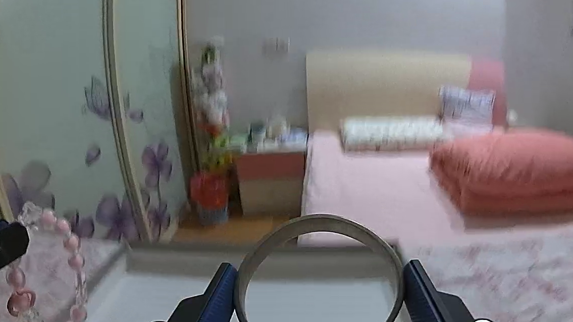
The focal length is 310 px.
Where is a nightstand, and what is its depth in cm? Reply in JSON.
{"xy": [269, 177], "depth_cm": 193.5}
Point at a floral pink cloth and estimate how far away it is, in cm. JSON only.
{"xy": [550, 284], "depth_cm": 26.3}
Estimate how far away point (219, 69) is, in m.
1.876
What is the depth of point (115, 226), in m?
1.270
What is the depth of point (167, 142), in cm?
180.8
